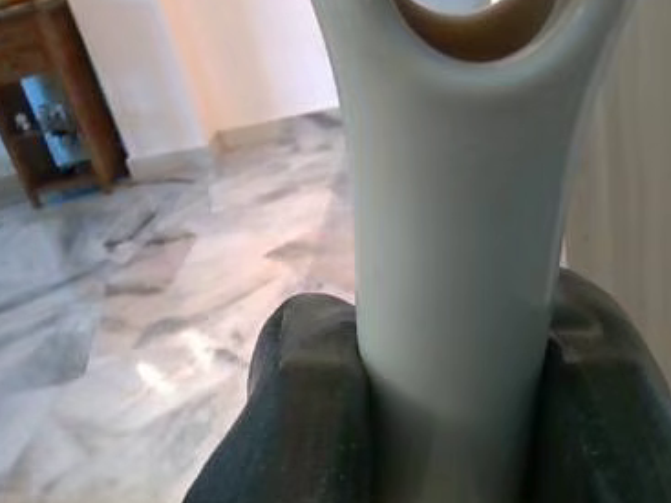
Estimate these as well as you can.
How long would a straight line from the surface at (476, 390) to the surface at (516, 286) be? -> 1.1 cm
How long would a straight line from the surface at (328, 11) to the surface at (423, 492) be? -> 5.0 cm
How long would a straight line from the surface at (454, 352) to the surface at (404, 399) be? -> 0.8 cm
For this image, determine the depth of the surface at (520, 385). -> I'd estimate 7.5 cm.
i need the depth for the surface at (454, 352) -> It's roughly 7.1 cm from the lens.
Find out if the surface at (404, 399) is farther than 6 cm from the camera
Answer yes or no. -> Yes
